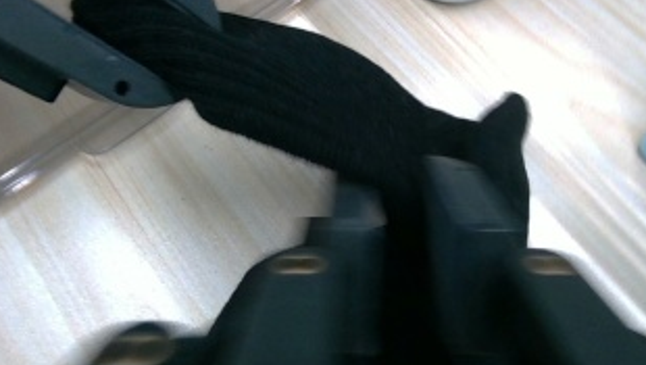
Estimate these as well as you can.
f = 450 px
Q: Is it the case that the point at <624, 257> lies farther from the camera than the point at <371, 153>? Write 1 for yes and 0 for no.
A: 1
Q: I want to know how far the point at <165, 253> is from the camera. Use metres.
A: 0.165 m.
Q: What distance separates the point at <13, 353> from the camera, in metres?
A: 0.158 m.
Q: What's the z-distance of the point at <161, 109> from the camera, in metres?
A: 0.179 m.
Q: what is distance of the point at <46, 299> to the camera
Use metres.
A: 0.162 m.
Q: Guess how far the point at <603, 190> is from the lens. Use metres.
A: 0.167 m.
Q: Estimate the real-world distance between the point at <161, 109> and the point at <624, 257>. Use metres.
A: 0.183 m.
